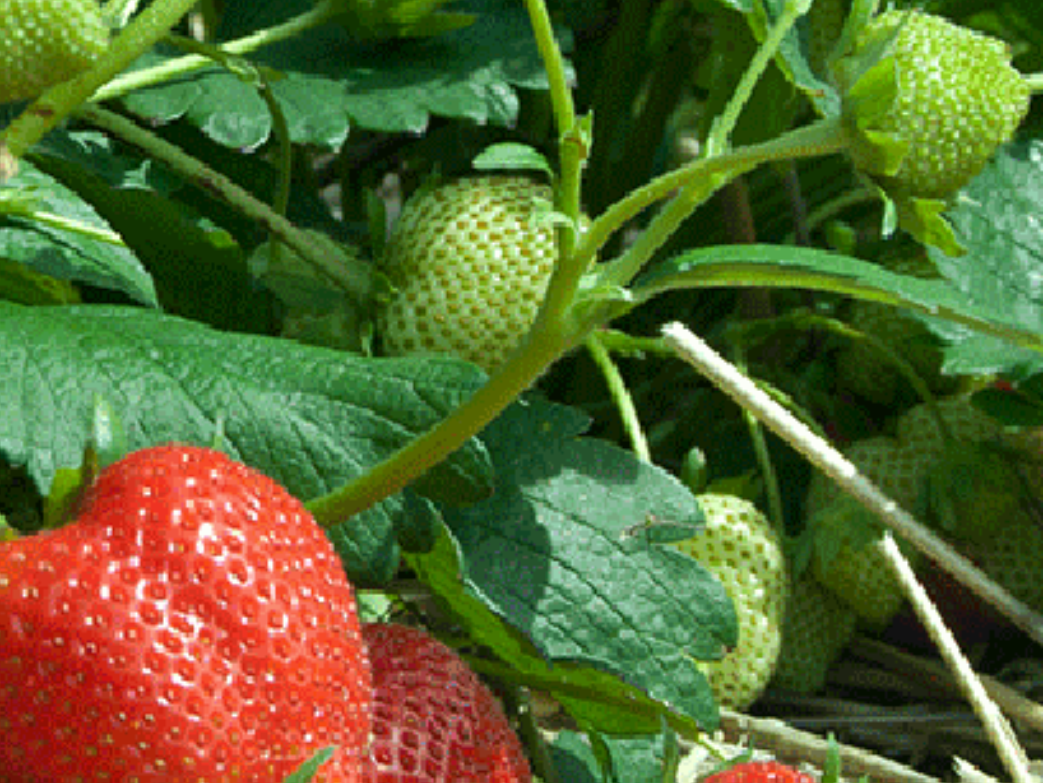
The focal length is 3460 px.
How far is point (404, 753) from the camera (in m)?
0.353
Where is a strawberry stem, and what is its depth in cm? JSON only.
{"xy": [544, 49], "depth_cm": 33.2}
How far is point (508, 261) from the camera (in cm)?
39.7
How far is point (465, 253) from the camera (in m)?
0.399
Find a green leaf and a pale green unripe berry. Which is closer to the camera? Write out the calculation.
Green leaf: pixel (182, 394), depth ~ 36.0 cm
Pale green unripe berry: pixel (467, 269), depth ~ 39.8 cm
Comparison: 36.0 < 39.8
Closer to the camera: green leaf
